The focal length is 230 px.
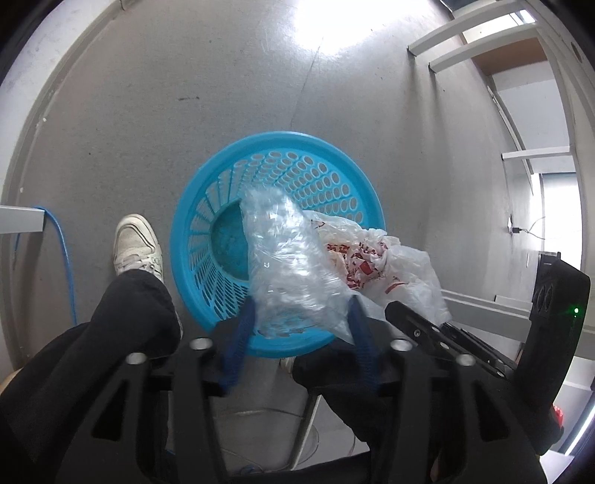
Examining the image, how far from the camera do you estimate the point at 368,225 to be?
12.57 inches

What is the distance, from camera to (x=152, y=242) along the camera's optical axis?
373 millimetres

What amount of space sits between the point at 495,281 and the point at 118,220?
6.165 ft

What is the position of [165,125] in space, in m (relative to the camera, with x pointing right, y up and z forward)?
(-0.296, 0.269, 0.389)

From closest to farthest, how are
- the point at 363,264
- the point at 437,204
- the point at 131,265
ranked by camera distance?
1. the point at 363,264
2. the point at 131,265
3. the point at 437,204

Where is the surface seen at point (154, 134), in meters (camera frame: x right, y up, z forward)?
(-0.316, 0.245, 0.382)

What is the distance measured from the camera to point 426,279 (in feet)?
0.596

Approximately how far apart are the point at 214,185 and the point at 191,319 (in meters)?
0.333

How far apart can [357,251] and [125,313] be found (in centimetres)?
25.1

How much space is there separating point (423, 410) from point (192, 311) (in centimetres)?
22.6

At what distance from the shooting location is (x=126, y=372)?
54 mm

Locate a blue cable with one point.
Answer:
(67, 268)

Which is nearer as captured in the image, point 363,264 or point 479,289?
point 363,264

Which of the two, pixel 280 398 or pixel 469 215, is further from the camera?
pixel 469 215

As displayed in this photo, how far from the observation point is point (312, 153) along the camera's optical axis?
0.902 ft

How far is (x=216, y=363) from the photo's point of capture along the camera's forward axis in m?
0.071

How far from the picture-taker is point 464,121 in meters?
0.862

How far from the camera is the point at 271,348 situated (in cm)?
25.5

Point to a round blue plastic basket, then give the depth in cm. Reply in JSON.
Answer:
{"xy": [327, 164], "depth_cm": 29.1}

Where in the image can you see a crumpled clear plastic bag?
(286,257)
